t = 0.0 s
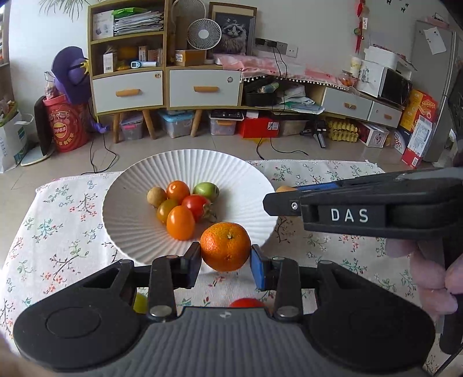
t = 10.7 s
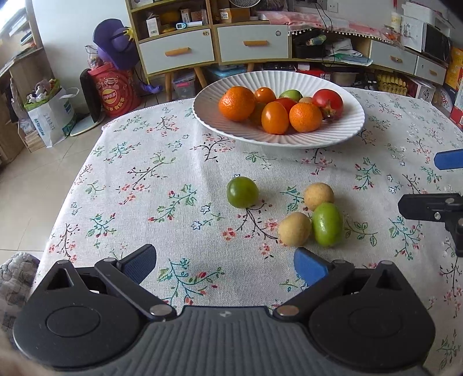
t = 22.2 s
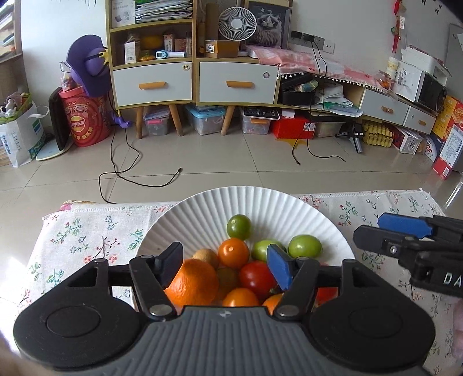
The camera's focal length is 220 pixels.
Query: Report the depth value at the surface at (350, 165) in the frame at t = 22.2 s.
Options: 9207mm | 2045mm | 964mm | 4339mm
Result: 964mm
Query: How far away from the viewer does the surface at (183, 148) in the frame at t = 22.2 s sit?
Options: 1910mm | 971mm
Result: 971mm
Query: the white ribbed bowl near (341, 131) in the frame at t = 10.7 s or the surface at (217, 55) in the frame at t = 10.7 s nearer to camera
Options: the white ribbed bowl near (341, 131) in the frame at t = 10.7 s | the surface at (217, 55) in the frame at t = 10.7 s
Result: the white ribbed bowl near (341, 131) in the frame at t = 10.7 s
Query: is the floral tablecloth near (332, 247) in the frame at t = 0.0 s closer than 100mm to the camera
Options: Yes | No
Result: No
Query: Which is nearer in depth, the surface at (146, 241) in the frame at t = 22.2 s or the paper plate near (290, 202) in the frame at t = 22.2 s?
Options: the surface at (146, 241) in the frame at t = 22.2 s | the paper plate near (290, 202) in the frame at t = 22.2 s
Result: the surface at (146, 241) in the frame at t = 22.2 s
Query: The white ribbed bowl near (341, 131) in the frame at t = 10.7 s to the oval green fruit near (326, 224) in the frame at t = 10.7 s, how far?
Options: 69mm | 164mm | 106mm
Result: 106mm
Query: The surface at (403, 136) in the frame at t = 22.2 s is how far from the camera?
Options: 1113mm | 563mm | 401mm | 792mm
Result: 1113mm
